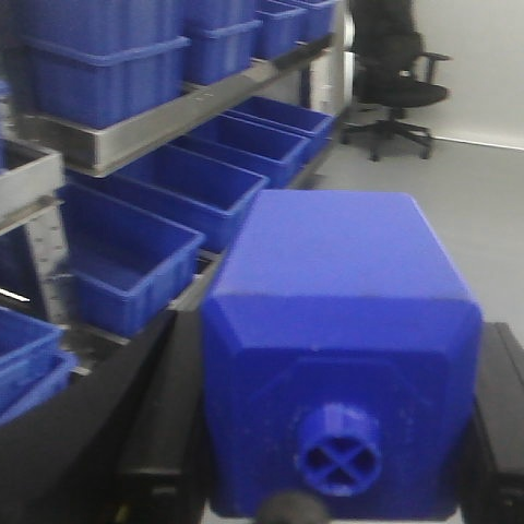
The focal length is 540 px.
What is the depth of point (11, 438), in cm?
7.1
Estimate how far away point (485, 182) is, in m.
2.967
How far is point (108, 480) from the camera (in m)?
0.077
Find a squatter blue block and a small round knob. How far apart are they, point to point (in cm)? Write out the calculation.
Squatter blue block: pixel (337, 273), depth ≈ 9.5 cm
Small round knob: pixel (337, 459), depth ≈ 8.3 cm
Difference in the image plane ≈ 2.8 cm
Depth difference = 9.5 - 8.3 = 1.2 cm
Total distance = sqrt(difference in the image plane^2 + depth difference^2) = sqrt(2.8^2 + 1.2^2) = 3.0 cm
